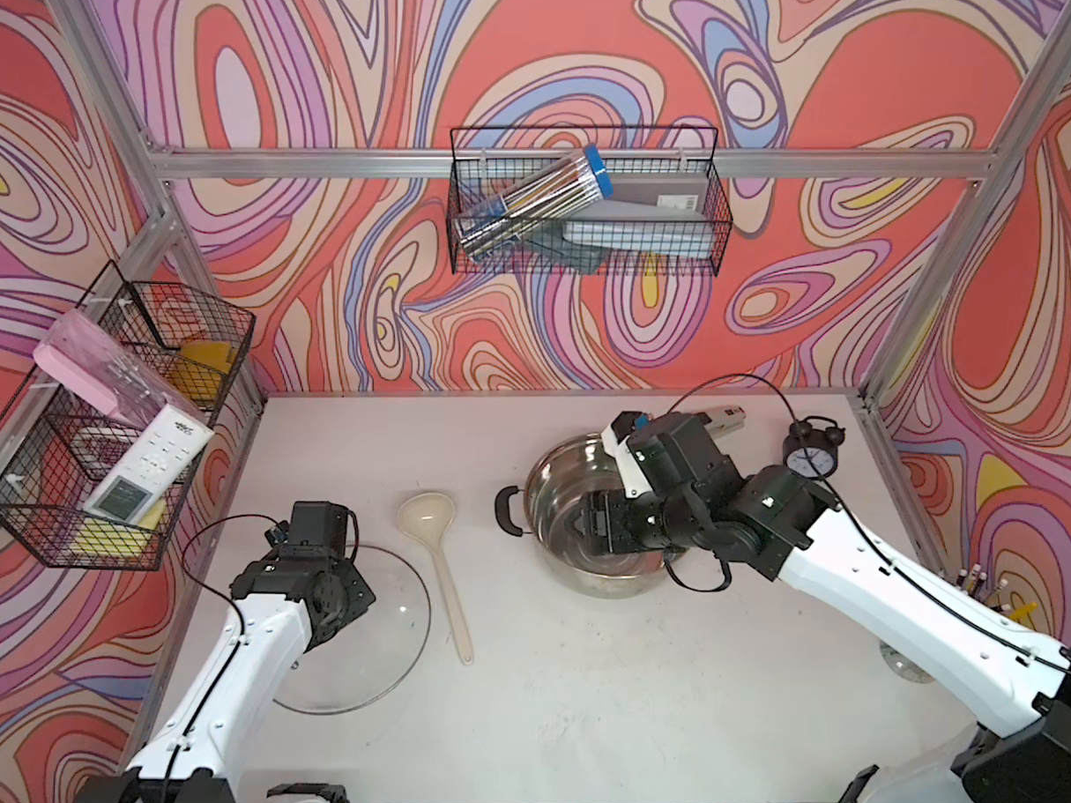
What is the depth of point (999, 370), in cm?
91.8
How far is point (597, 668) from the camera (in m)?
0.897
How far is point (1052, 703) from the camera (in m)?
0.409
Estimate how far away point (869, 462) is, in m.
1.134
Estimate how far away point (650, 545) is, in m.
0.644
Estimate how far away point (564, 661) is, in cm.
91.0
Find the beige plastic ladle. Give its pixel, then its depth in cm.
(460, 628), 92.2 cm
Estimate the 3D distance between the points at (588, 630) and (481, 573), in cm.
18.4
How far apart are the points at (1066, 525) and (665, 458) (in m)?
0.615
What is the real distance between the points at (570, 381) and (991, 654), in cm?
89.9
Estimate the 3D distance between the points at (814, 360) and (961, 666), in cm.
89.1
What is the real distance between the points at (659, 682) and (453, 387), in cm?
66.3
